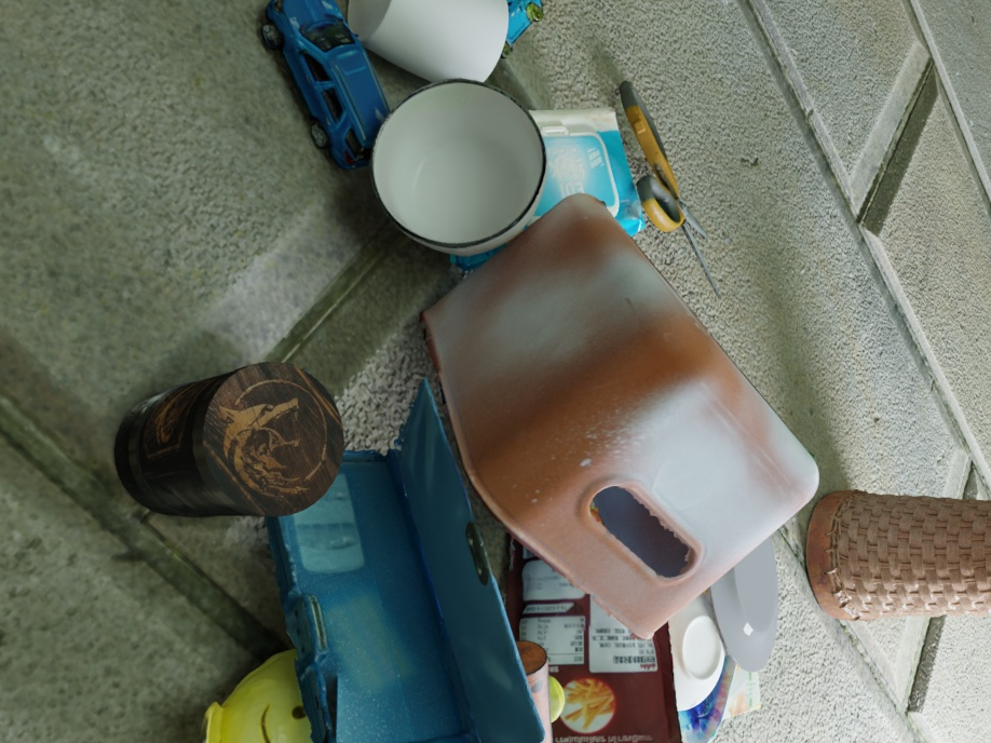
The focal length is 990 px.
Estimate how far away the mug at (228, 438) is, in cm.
55.5
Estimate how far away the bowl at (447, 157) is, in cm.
67.3
